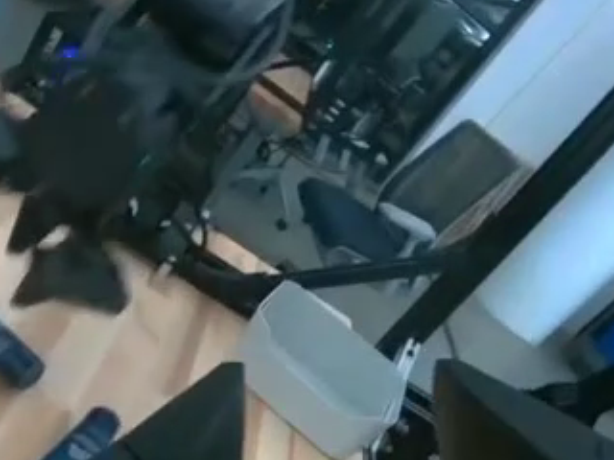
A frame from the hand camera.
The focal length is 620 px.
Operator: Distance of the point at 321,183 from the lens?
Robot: ~280.8 cm
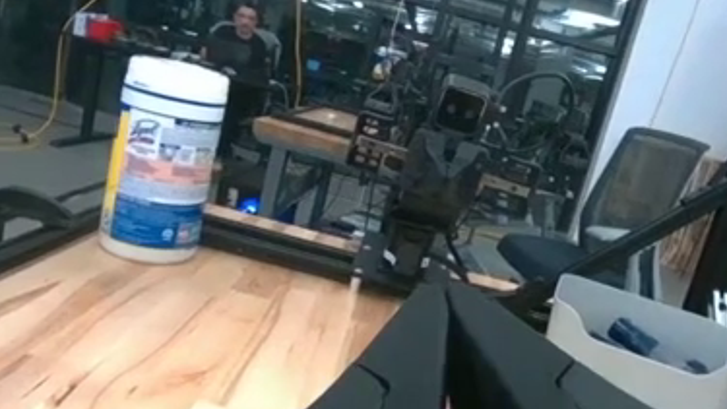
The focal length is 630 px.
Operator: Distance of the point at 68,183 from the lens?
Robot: ~391.1 cm
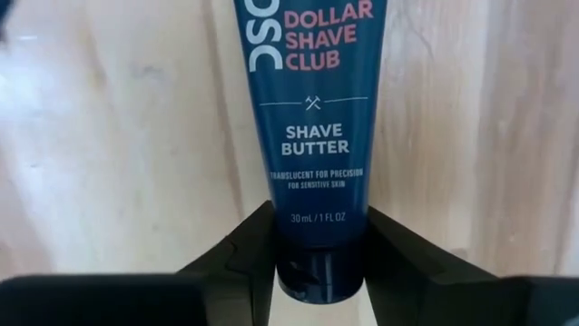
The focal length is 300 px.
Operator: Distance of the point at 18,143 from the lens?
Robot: ~11.8 cm
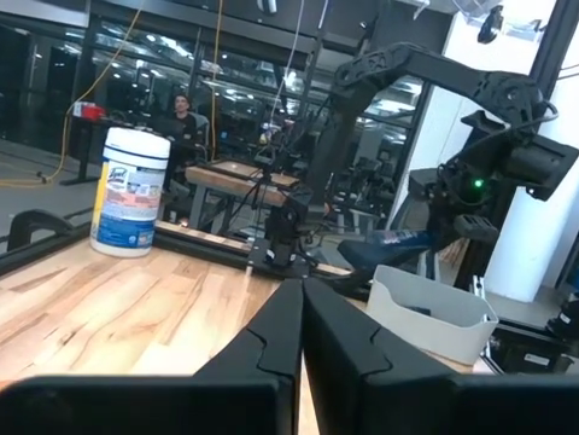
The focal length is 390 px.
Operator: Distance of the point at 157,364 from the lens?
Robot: ~41.5 cm
